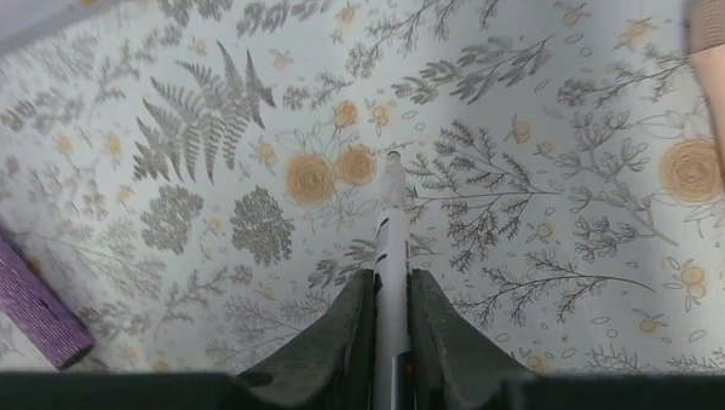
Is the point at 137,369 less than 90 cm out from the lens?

yes

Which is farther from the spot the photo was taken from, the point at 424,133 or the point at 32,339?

the point at 32,339

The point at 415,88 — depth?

36.5 cm

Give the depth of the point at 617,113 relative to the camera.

31.7 cm

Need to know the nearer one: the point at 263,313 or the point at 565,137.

the point at 565,137

